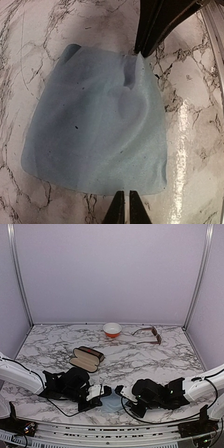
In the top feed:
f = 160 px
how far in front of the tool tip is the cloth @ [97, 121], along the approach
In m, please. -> 0.055 m.
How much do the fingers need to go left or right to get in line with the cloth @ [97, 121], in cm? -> Left 2.5 cm.
